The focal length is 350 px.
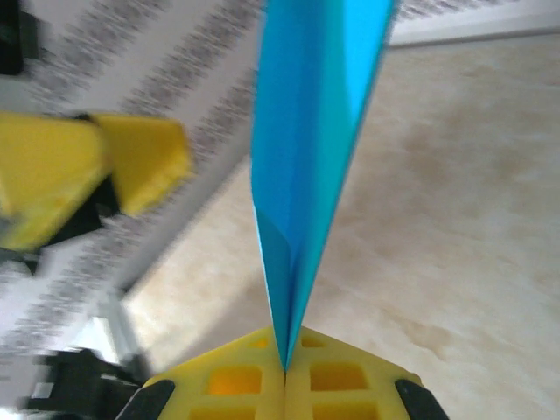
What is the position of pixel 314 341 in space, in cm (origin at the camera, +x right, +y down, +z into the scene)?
(0.8, 3.0, 8.1)

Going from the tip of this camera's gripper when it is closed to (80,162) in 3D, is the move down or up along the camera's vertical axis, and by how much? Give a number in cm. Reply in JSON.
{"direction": "up", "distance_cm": 5.3}

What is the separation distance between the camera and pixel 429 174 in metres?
0.441

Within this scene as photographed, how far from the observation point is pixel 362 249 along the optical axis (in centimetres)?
43.5

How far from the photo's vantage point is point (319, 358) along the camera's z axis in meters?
0.072

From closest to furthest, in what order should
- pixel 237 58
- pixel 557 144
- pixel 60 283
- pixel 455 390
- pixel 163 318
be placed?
1. pixel 455 390
2. pixel 557 144
3. pixel 163 318
4. pixel 60 283
5. pixel 237 58

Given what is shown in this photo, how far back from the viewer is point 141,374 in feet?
1.751

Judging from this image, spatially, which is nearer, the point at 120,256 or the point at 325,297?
the point at 325,297

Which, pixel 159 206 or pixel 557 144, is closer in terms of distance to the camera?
pixel 557 144

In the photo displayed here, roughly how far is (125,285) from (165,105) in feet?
1.289

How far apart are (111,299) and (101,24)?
534 millimetres

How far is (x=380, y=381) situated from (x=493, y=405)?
11.25 inches

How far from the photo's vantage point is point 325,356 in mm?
73

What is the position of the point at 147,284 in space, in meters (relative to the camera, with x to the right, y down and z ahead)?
(-0.265, 0.142, 0.685)

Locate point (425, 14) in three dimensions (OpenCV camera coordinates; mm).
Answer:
(255, -350, 598)

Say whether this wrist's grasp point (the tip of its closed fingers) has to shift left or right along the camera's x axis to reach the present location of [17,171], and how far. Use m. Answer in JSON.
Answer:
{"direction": "left", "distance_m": 0.087}

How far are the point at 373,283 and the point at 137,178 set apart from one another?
30.1 cm

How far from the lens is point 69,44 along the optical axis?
0.578 m

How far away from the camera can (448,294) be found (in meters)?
0.342

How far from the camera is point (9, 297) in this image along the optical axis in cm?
62.8

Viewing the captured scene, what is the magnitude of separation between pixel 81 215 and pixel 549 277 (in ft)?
1.209

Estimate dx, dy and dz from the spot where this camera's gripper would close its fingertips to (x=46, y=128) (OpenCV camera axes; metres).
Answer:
(-0.079, -0.064, 0.021)

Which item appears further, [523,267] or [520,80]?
[520,80]

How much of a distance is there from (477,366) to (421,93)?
0.413m

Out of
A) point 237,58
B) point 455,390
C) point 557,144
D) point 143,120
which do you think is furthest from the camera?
point 237,58

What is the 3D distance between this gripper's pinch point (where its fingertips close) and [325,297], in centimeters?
34.3

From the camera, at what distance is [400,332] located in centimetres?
34.8
